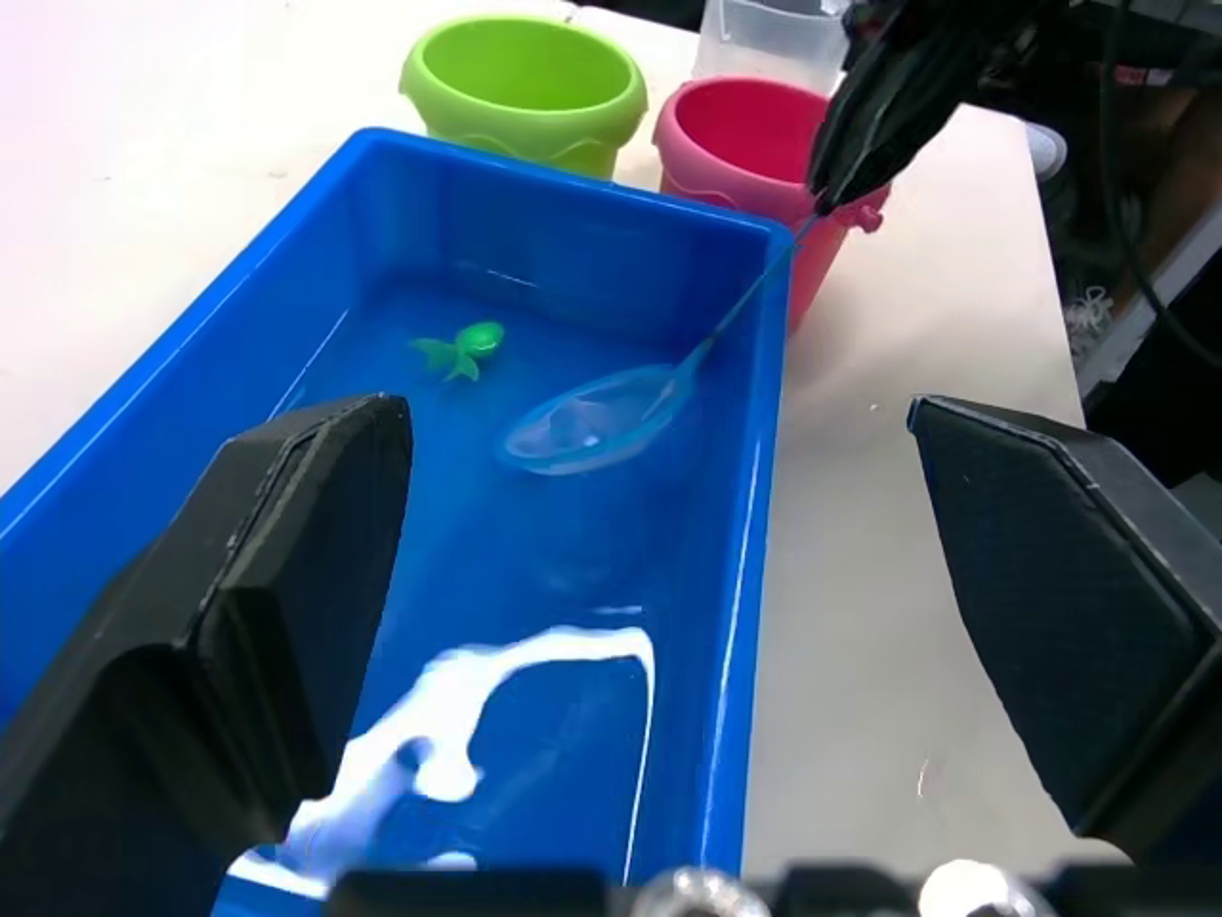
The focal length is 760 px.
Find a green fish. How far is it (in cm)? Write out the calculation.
Pixel: (478, 342)
Edge pixels: (427, 363), (500, 345)
Size in pixels = √((500 - 427)² + (363 - 345)²) = 75 px
Physical size ≈ 3.2 cm
Distance from the camera = focal length · physical size / size in pixels = 760 · 3.2 / 75 = 32.4 cm
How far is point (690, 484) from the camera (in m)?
0.29
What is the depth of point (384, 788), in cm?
21.0
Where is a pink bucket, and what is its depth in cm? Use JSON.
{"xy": [732, 134], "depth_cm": 37.4}
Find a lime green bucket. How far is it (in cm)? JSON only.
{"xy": [524, 86], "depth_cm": 39.1}
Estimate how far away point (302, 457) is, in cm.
7.0
